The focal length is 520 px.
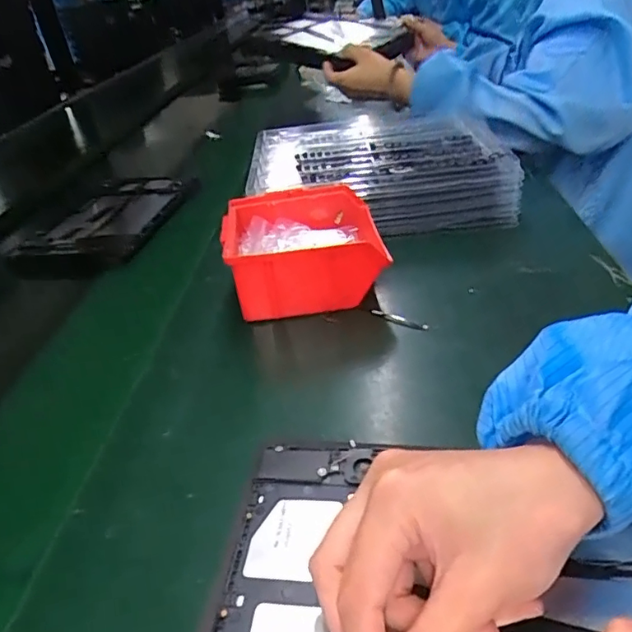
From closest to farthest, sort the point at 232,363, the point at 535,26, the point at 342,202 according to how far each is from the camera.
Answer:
the point at 232,363 → the point at 342,202 → the point at 535,26

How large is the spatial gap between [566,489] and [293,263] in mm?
266

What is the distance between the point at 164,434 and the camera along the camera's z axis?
359mm

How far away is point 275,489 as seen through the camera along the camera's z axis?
0.28 m

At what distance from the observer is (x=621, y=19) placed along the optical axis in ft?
2.15

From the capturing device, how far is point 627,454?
0.657ft

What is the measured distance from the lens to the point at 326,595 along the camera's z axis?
0.20 meters

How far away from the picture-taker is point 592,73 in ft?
2.16

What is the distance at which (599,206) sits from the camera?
0.76 meters

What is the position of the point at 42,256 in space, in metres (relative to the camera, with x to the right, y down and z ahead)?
(-0.303, -0.066, 0.581)

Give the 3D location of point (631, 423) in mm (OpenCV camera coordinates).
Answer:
(124, 42, 206)

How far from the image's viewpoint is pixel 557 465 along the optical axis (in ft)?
0.67

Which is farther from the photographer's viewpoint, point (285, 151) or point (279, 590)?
point (285, 151)

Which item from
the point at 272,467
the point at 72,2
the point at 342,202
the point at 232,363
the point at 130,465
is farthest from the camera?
the point at 72,2

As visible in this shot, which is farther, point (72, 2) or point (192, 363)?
point (72, 2)

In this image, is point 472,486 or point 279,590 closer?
point 472,486

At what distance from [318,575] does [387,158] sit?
463 mm

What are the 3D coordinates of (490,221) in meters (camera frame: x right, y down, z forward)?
(0.177, -0.096, 0.534)

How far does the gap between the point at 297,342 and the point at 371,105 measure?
0.46 meters

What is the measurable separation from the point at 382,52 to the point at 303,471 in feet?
2.33

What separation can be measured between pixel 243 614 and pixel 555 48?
713mm

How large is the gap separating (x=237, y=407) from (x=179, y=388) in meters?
0.05

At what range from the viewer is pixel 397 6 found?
167.7 cm
